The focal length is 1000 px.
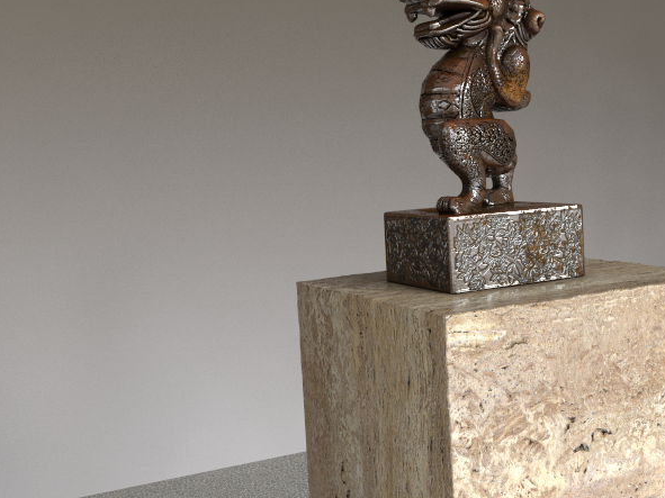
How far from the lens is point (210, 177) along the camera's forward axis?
2593 millimetres

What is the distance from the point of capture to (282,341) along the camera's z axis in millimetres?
2719

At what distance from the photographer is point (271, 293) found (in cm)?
270

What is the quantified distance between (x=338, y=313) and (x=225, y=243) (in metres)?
1.66

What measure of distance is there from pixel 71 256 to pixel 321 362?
1.54 m

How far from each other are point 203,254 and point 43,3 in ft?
2.41

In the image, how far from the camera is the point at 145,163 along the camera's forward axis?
2.51 metres

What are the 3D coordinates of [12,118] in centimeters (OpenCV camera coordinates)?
(-76, -31, 236)

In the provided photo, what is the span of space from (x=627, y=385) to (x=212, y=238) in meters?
1.80

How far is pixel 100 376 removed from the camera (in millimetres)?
2498

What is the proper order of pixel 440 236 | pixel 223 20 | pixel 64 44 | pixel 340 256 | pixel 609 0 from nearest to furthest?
1. pixel 440 236
2. pixel 64 44
3. pixel 223 20
4. pixel 340 256
5. pixel 609 0

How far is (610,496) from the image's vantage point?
914 millimetres

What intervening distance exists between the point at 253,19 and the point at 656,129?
57.2 inches

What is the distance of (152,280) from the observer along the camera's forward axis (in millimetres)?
2542

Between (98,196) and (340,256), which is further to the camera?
(340,256)

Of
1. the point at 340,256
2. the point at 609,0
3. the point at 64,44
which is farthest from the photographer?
the point at 609,0

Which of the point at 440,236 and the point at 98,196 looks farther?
the point at 98,196

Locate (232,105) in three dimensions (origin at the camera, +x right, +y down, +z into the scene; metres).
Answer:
(-0.26, -0.38, 2.61)

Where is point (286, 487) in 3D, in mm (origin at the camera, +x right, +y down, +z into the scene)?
(-115, 592, 2490)

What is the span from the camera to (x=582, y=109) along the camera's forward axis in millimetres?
3138

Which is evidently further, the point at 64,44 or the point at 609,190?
the point at 609,190

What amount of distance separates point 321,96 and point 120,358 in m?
0.88

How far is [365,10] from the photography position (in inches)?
109
